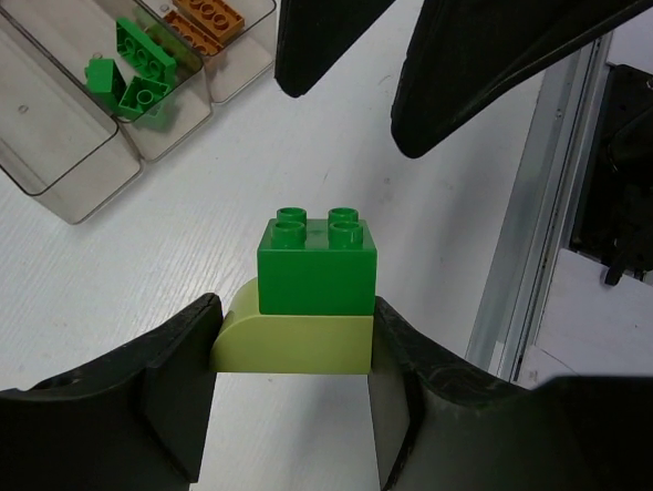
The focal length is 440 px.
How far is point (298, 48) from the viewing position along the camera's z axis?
5.97 inches

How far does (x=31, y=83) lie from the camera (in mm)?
365

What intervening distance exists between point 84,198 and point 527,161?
0.375 m

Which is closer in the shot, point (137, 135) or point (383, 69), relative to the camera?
point (137, 135)

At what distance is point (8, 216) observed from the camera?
33.0cm

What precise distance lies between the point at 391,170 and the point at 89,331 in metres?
0.275

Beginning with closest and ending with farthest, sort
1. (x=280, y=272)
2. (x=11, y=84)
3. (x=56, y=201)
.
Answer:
(x=280, y=272) < (x=56, y=201) < (x=11, y=84)

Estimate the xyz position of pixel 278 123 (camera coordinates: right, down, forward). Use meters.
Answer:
(-0.042, -0.106, 0.382)

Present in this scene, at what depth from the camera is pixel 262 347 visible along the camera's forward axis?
12.2 cm

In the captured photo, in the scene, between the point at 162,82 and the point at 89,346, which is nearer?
the point at 89,346

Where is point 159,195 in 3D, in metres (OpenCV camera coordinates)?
(-0.136, -0.041, 0.350)

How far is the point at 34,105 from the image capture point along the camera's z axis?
1.180 ft

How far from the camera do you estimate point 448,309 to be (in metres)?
0.351

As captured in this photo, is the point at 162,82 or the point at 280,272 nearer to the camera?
the point at 280,272

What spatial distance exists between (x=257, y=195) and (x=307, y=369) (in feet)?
0.829

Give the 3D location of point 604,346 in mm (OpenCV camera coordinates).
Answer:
(223, 81, 353)

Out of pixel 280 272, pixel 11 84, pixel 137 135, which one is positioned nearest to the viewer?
pixel 280 272

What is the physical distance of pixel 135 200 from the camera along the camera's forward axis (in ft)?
1.137

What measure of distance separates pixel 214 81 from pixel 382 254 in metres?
0.202

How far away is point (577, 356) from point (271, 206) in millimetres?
272

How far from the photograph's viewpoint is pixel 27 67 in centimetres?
37.0

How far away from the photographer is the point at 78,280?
1.058 ft

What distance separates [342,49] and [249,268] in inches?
8.32
